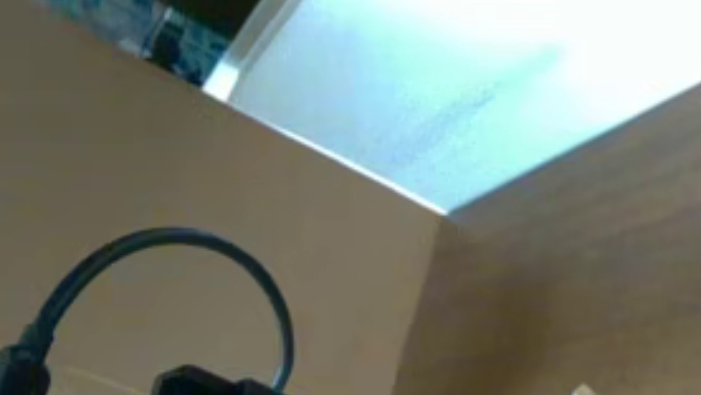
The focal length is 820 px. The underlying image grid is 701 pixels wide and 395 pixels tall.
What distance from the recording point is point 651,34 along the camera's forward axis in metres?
0.796

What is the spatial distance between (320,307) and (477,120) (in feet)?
1.060

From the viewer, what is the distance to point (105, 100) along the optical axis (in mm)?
1066

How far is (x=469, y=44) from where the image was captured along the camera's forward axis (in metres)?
0.895

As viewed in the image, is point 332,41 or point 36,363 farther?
point 332,41

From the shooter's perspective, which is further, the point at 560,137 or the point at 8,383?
the point at 560,137

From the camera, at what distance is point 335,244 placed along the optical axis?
1.142 meters

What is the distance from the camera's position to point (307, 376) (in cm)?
106.2

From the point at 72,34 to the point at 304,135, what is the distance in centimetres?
32.2

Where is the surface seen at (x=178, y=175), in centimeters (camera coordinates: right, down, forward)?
(-21.9, -2.5, 107.4)

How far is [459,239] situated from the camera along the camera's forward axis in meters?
1.150

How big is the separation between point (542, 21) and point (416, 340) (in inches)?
18.96

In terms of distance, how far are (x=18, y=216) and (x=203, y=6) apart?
0.342 metres

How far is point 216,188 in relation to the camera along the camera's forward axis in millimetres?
1092

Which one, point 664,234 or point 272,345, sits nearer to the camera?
point 664,234

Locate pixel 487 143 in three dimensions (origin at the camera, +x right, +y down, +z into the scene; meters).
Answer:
(0.173, -0.067, 1.044)

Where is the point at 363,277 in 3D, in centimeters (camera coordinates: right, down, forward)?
(1.9, 11.3, 114.3)

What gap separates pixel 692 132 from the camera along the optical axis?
2.621 ft

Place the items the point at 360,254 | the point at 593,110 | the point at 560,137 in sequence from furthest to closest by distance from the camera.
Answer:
the point at 360,254 → the point at 560,137 → the point at 593,110

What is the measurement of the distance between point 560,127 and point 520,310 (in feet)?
0.717

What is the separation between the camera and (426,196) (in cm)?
120.6

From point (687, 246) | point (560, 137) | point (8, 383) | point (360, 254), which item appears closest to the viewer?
point (8, 383)

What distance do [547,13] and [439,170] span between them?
351 mm
